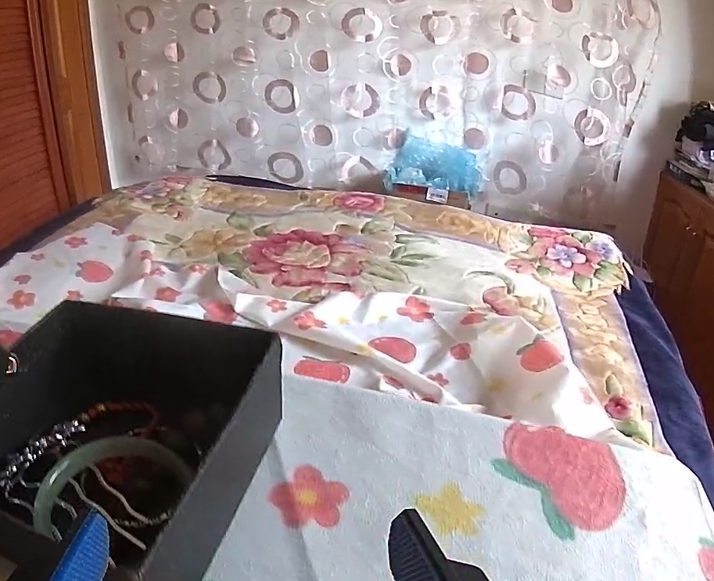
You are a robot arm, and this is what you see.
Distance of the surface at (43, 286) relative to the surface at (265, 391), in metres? 0.795
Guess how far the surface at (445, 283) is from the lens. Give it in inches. 39.0
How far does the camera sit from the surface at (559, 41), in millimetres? 1592
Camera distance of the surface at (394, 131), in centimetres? 193.3
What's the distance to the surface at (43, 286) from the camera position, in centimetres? 77.1
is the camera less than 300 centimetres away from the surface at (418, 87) yes
